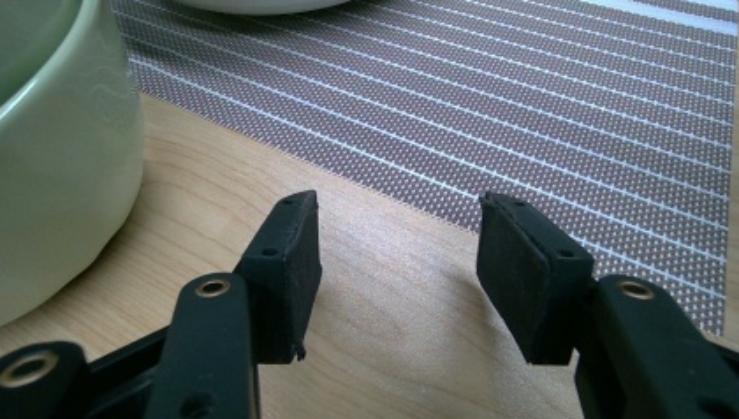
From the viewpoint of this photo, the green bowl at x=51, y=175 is 0.078m away.
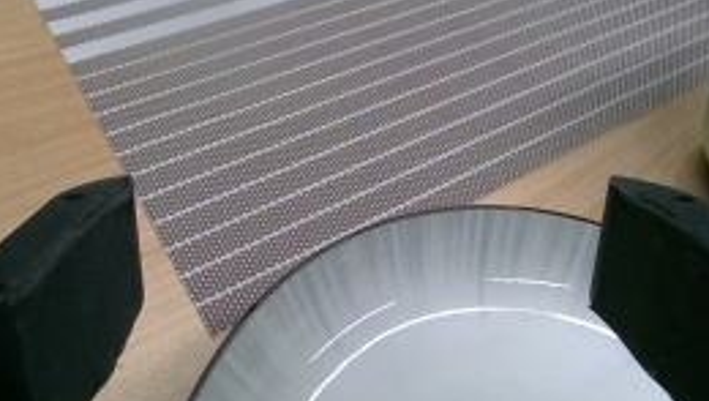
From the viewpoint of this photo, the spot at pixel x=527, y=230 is 0.186m away.
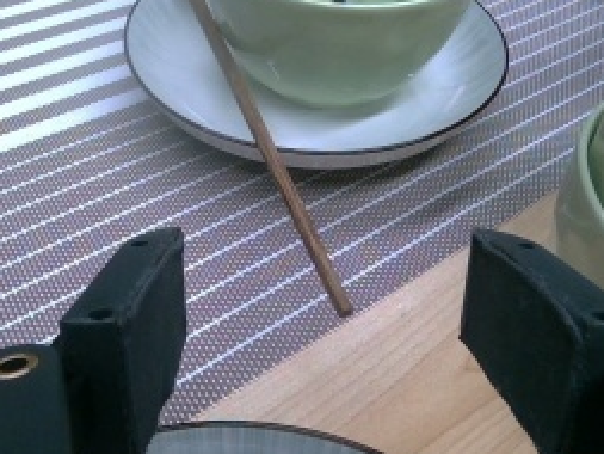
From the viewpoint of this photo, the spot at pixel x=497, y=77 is 0.232m away.
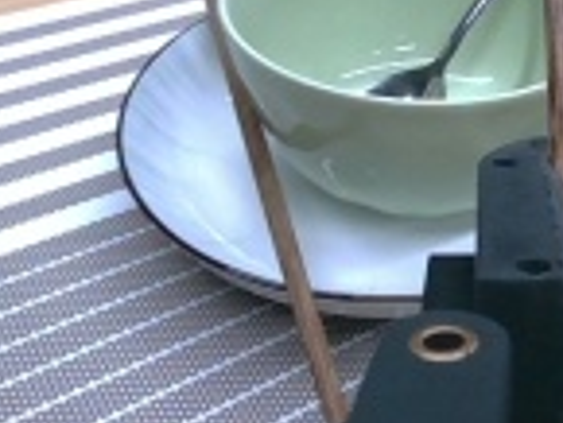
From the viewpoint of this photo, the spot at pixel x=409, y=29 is 0.305m away.
